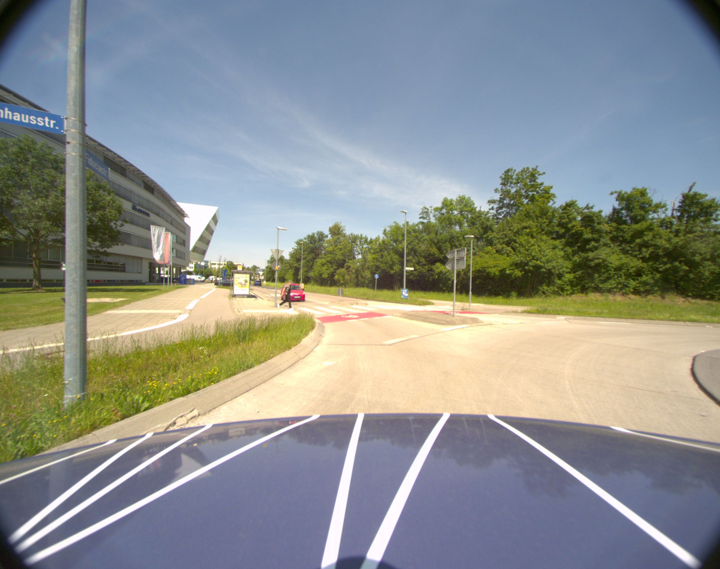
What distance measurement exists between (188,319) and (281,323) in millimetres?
5351

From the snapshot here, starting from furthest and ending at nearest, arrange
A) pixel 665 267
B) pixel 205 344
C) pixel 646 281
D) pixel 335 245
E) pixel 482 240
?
1. pixel 335 245
2. pixel 482 240
3. pixel 646 281
4. pixel 665 267
5. pixel 205 344

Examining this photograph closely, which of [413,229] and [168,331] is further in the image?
[413,229]

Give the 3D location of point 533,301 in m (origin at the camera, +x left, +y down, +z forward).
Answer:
(-15.06, 1.27, 22.13)

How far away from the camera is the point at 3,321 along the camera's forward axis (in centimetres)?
802

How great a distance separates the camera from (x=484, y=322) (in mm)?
11459

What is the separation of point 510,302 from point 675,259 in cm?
1278

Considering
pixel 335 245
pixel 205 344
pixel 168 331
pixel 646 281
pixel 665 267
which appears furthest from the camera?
pixel 335 245

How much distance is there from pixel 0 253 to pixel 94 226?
14.2 m

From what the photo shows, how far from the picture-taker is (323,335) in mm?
8494

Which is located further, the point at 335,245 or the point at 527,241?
the point at 335,245

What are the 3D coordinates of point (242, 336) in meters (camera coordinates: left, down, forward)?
(2.95, 1.21, 6.26)

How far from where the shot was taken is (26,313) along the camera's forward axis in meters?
9.58

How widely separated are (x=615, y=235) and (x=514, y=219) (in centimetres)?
1015

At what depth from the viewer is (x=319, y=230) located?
254 feet

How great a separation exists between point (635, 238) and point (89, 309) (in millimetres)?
37819

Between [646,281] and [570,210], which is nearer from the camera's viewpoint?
[646,281]

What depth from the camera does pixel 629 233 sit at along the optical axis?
2239cm

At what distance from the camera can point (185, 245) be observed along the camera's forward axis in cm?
6609

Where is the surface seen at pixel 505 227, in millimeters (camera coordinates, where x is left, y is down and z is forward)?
(-16996, -7127, 29927)

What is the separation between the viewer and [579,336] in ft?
28.0

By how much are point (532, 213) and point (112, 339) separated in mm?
33966

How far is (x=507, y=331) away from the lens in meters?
9.20
